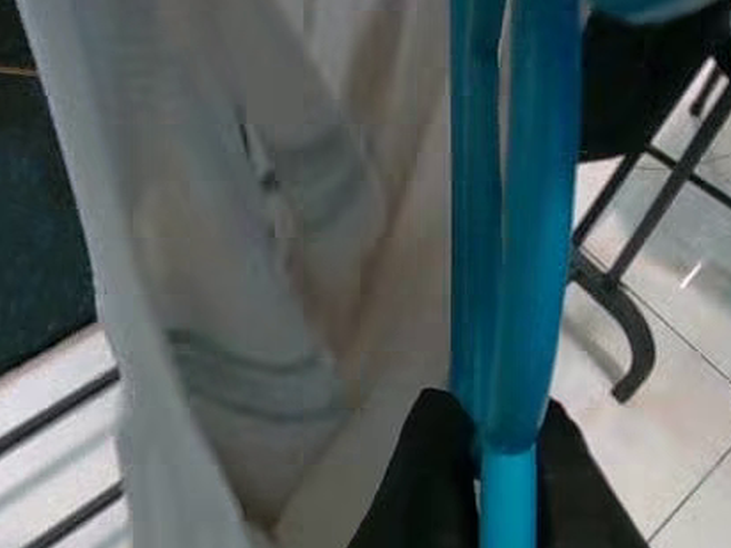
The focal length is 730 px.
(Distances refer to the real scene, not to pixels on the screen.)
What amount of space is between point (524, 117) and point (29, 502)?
75.8cm

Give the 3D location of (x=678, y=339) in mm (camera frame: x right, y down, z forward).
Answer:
(404, 85, 898)

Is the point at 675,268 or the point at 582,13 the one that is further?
the point at 675,268

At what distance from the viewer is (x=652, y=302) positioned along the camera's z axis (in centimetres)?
92.0

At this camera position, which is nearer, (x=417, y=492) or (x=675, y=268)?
(x=417, y=492)

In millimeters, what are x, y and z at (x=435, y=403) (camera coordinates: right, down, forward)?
(9, 16, 88)

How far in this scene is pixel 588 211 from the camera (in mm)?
947

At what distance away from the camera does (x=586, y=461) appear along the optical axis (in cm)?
7.5

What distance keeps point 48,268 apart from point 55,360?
11.2 centimetres

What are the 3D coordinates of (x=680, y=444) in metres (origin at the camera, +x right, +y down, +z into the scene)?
(0.375, 0.203, 0.821)

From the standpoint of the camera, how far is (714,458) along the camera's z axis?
816 millimetres

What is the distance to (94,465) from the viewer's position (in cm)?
72.8

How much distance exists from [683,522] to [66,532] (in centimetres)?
64.9

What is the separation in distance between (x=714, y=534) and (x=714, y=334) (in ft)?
0.865

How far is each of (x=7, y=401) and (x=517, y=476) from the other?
80.2 cm

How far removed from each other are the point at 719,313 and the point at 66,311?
0.805 meters

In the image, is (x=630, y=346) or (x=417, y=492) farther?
(x=630, y=346)

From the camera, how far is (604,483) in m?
0.073

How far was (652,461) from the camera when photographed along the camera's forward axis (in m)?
0.805

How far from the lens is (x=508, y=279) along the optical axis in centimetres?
6.1

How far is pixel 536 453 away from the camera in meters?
0.075
